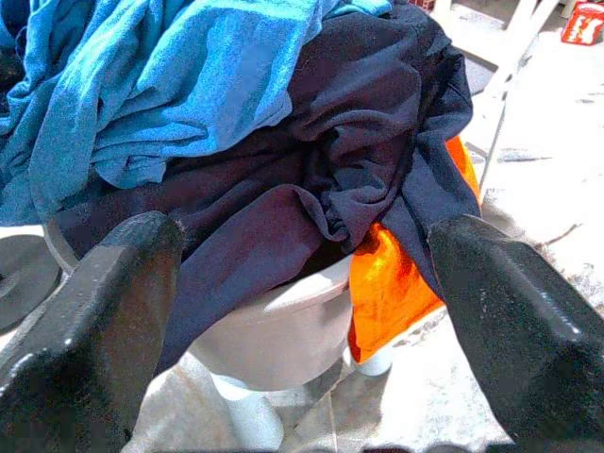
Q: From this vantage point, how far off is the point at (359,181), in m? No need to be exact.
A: Close to 0.20 meters.
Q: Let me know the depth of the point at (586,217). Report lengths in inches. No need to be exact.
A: It's about 40 inches away.
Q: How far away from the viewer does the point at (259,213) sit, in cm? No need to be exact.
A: About 20 centimeters from the camera.
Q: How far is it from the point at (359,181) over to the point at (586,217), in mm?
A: It's about 1077 millimeters.
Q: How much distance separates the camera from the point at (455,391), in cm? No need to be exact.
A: Depth: 72 centimeters.
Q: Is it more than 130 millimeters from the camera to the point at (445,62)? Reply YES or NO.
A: YES
